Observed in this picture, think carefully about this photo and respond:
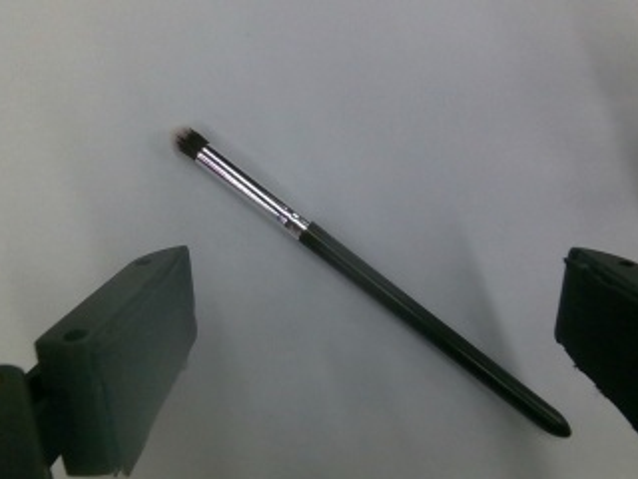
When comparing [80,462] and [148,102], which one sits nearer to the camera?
[80,462]

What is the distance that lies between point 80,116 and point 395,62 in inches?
4.10

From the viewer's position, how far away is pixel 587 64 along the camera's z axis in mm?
136

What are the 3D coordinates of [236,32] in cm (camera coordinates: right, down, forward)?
(-2.7, -6.7, 14.2)

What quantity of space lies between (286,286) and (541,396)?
8.9cm

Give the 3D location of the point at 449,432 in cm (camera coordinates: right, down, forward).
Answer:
(4.2, 6.1, 13.6)

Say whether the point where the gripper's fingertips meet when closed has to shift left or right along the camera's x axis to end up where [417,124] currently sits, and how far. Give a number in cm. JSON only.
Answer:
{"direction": "right", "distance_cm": 1.9}

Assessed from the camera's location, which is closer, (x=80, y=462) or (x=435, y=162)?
(x=80, y=462)

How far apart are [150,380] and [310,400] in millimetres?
73

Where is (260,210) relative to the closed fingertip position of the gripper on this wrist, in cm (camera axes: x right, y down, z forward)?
(-3.2, -1.5, 2.8)

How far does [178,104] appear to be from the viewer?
0.142 m

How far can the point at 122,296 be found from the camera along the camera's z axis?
7.3cm

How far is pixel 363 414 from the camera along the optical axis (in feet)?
0.451

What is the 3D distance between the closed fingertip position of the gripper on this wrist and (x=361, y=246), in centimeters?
2.7

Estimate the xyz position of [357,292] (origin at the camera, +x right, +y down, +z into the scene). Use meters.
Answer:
(0.013, 0.017, 0.138)

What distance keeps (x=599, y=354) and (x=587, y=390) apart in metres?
0.069

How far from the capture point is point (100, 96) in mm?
143

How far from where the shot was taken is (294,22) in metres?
0.141

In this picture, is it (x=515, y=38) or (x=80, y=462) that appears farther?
(x=515, y=38)

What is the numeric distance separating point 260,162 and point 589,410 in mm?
132

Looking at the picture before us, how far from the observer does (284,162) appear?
14.0cm

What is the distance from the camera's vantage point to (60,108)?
14.4cm

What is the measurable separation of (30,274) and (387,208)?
0.118m

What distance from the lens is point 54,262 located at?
0.470 ft

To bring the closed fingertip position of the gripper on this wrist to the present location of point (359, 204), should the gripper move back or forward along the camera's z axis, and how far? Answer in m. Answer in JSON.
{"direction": "forward", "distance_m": 0.027}
